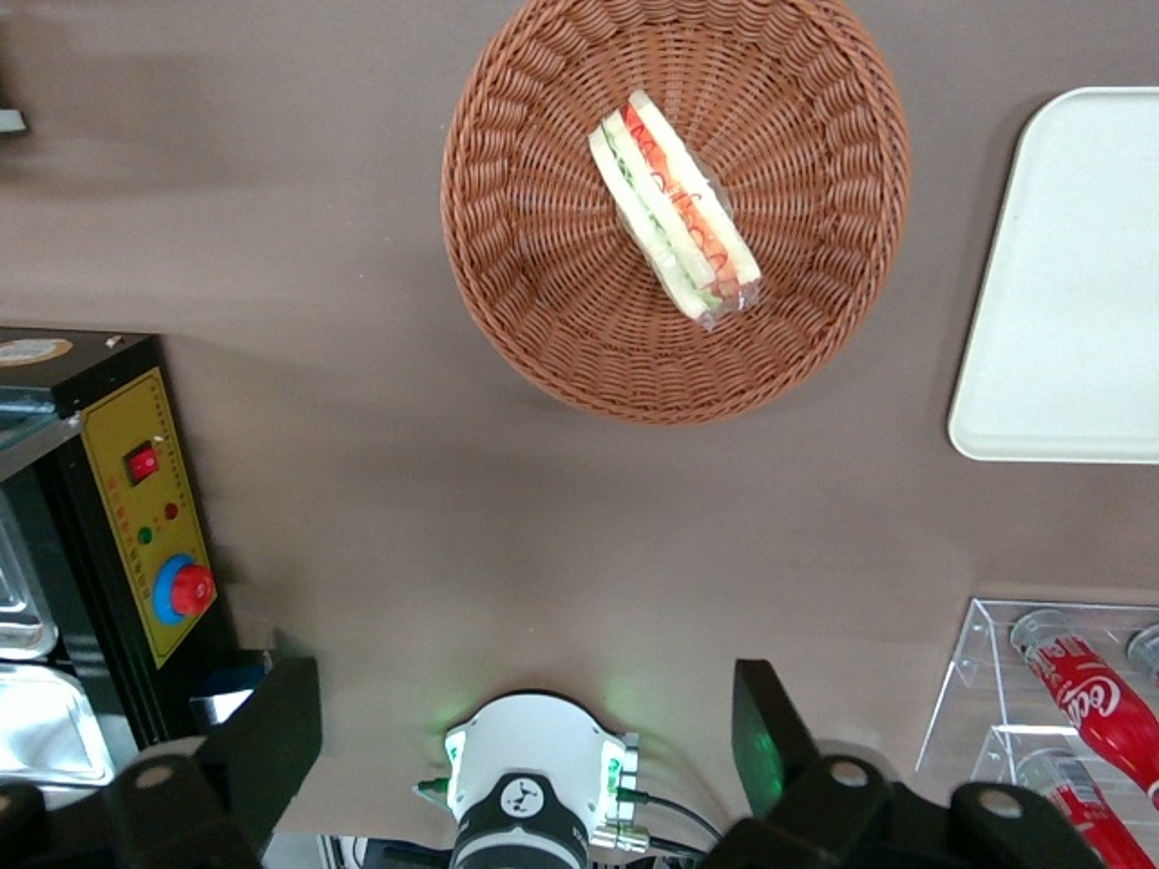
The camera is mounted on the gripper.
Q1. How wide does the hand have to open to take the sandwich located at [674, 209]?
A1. ~5.2 centimetres

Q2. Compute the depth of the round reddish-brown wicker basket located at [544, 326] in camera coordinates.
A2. ~51.3 centimetres

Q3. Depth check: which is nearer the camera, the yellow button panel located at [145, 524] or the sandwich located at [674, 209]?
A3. the sandwich

